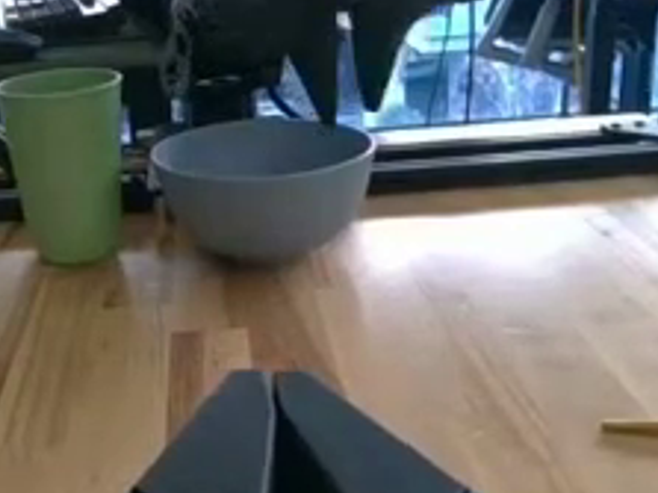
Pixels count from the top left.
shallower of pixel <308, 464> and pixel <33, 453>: pixel <308, 464>
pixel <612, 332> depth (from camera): 543 millimetres
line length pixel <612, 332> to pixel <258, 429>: 483 millimetres
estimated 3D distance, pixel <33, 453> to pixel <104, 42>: 735 millimetres
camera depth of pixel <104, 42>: 1077 millimetres
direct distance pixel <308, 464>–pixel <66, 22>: 1078 millimetres
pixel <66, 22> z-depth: 1080 millimetres
